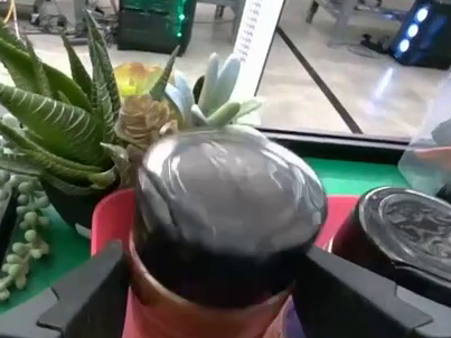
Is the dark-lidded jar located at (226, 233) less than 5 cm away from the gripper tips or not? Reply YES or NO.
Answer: YES
